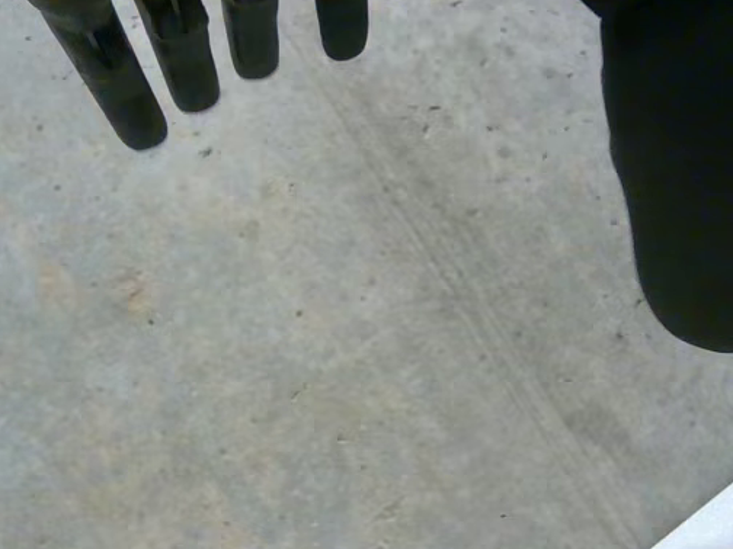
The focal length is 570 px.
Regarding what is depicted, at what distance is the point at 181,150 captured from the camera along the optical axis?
1.675ft

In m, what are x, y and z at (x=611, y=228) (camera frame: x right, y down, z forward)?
(0.231, -0.043, 0.538)

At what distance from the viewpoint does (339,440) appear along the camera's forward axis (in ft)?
1.52

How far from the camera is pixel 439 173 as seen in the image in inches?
20.96

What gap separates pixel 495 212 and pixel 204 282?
0.880 feet

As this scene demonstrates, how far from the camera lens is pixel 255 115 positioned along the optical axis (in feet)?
1.73

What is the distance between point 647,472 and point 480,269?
223 mm

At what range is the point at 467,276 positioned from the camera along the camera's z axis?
0.51m

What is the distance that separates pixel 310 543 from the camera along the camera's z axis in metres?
0.44

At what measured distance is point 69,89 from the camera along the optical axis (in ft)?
1.69

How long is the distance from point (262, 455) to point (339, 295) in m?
0.14

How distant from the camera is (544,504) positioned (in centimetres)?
47.0

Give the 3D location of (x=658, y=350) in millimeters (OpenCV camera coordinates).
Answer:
(262, 69, 513)

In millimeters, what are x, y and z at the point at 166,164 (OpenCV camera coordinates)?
(-178, -98, 506)

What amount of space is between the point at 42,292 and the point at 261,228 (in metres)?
0.19

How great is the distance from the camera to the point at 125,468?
0.44 m

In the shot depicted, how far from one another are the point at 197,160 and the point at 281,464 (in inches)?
10.76

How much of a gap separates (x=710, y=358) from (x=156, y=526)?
0.49 m
